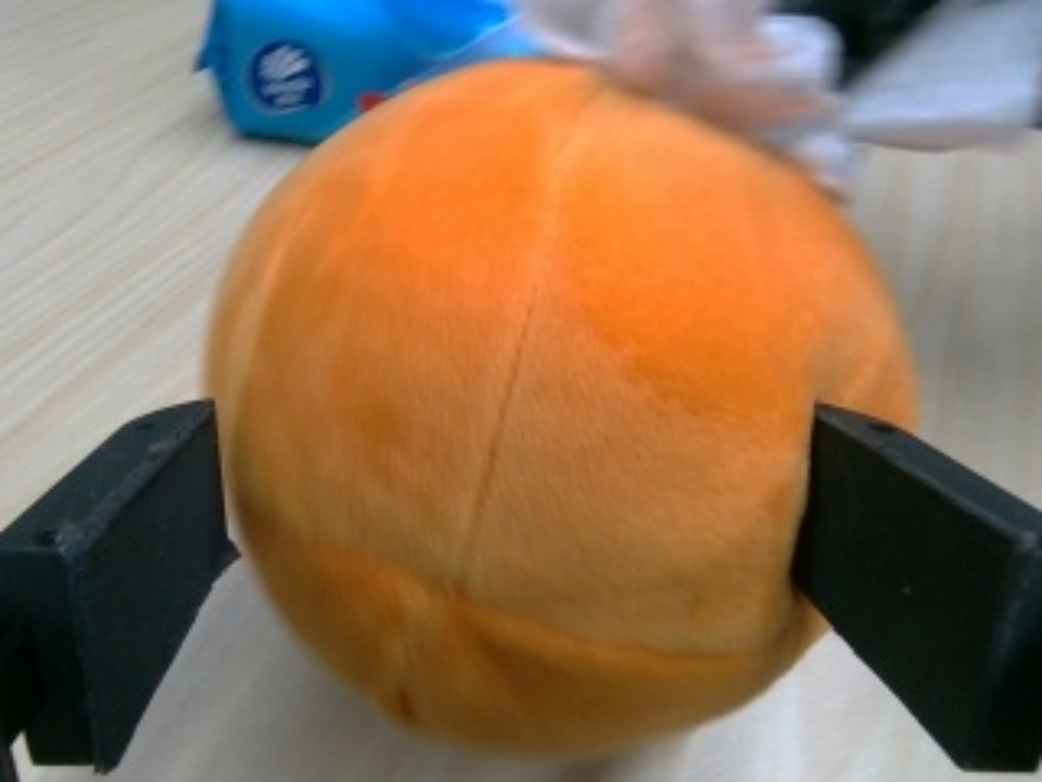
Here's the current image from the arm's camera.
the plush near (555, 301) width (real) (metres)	0.078
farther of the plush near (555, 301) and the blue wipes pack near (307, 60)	blue wipes pack
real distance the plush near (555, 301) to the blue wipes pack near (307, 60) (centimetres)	23.7
